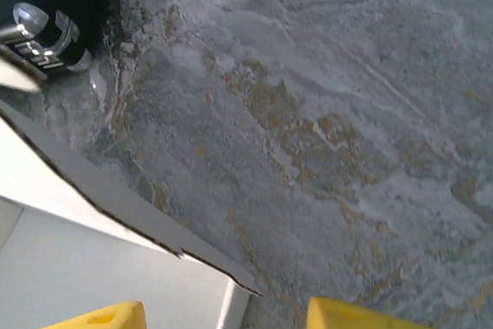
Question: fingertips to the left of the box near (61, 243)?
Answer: no

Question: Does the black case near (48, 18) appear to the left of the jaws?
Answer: yes

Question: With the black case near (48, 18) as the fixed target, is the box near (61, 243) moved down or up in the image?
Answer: up

